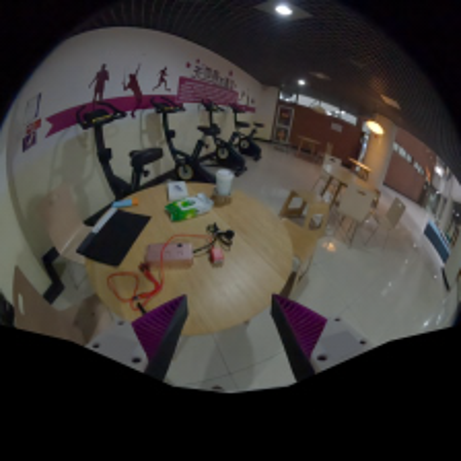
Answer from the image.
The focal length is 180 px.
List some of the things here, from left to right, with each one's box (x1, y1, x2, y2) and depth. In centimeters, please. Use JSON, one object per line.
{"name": "black folder", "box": [76, 210, 150, 265], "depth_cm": 62.5}
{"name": "black exercise bike", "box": [76, 101, 163, 200], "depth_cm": 108.6}
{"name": "pink phone", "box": [144, 243, 193, 268], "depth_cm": 58.2}
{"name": "black exercise bike", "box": [150, 97, 220, 183], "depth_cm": 233.1}
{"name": "green wet wipes pack", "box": [165, 193, 214, 222], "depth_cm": 77.9}
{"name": "white box", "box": [167, 181, 189, 202], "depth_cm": 94.2}
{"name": "black cable", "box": [193, 222, 235, 253], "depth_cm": 71.4}
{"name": "black exercise bike", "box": [202, 99, 247, 177], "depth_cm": 335.7}
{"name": "white cup", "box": [216, 169, 235, 196], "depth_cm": 87.2}
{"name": "wooden chair", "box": [278, 189, 323, 218], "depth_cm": 197.4}
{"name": "wooden chair", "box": [282, 202, 329, 296], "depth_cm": 141.3}
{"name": "wooden chair", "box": [311, 152, 342, 191], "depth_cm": 282.4}
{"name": "wooden chair", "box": [335, 185, 377, 247], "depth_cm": 168.9}

